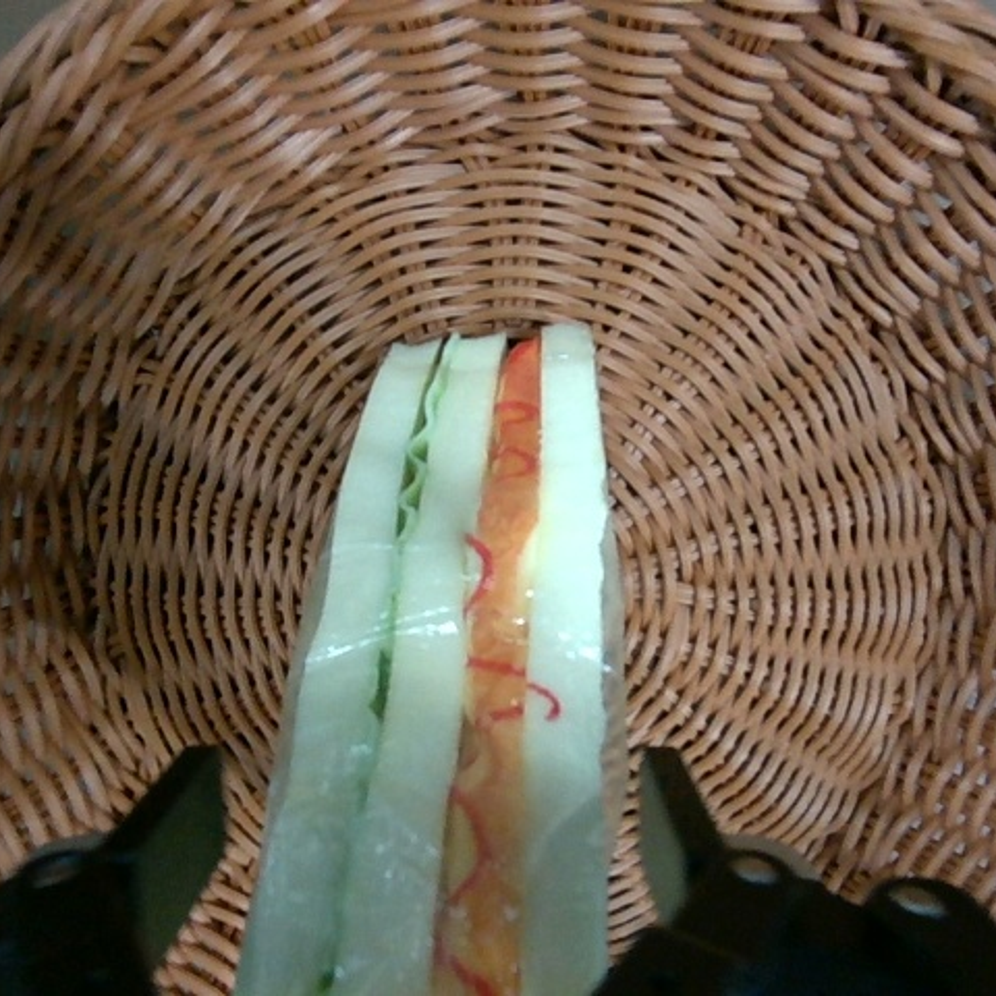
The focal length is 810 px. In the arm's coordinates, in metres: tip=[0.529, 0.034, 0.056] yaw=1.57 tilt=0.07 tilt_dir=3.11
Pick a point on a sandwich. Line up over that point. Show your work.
Sandwich: at (453, 687)
Where the gripper would land: (437, 766)
Error right in the picture ≈ 0.005 m
Error up in the picture ≈ 0.027 m
Picture right, in the arm's axes = (cos(yaw), sin(yaw)) = (cos(1.57), sin(1.57)) = (0.001, 1.000)
Picture up, in the arm's axes = (-sin(yaw), cos(yaw)) = (-1.000, 0.001)
Move = error right · picture right + error up · picture up = 0.005 · (0.001, 1.000) + 0.027 · (-1.000, 0.001) = (-0.027, 0.005) m
New position = tip + move = (0.529, 0.034) + (-0.027, 0.005) = (0.502, 0.039) m
Distance to move = √((-0.027)² + 0.005²) = 0.027 m
Lined up to begin with (within 0.02 m)? 0.027 ≥ 0.02, so no
